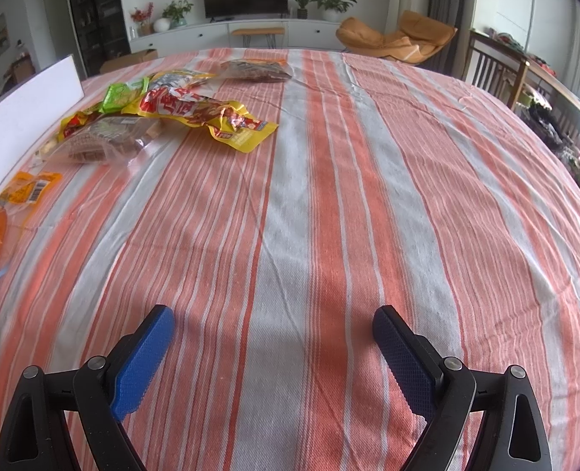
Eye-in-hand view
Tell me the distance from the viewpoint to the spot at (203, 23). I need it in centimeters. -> It's about 199.8 centimeters away.
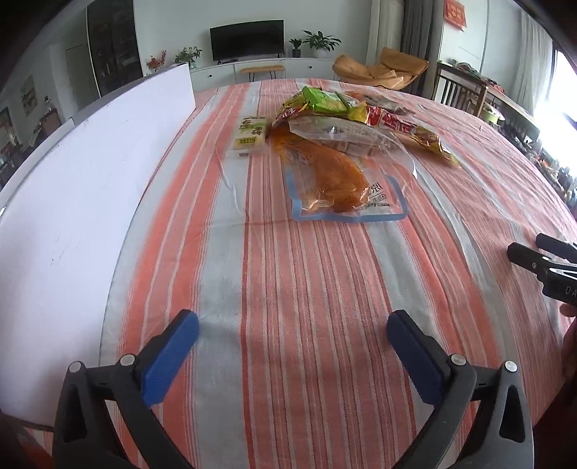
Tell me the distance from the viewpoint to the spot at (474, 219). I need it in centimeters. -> It's about 16.2 centimeters away.
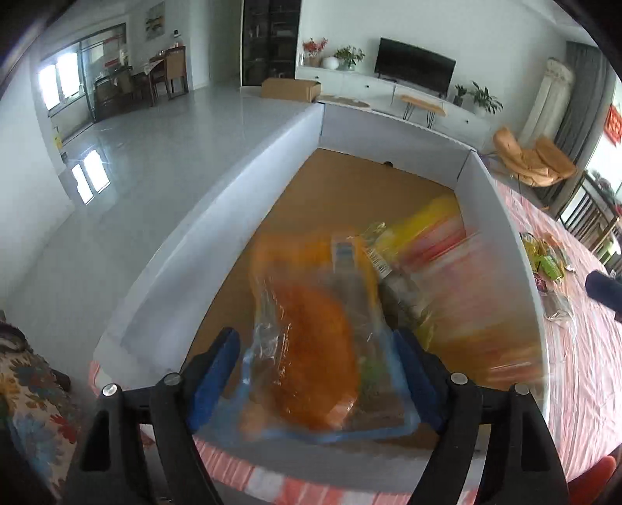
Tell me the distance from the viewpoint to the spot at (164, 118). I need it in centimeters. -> It's about 212.6 centimeters away.
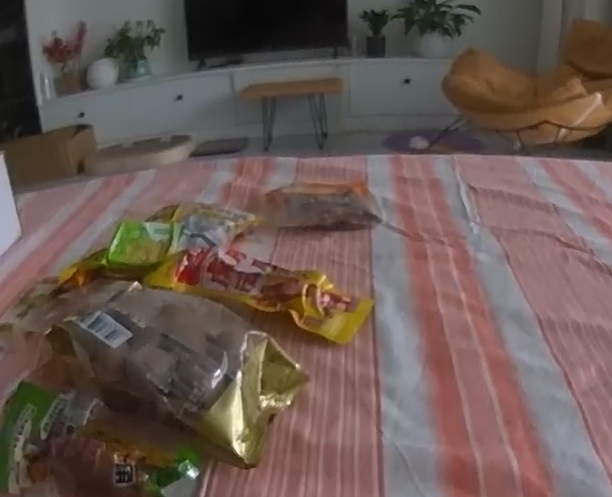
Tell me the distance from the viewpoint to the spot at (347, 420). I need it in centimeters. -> It's about 28.2 centimeters away.
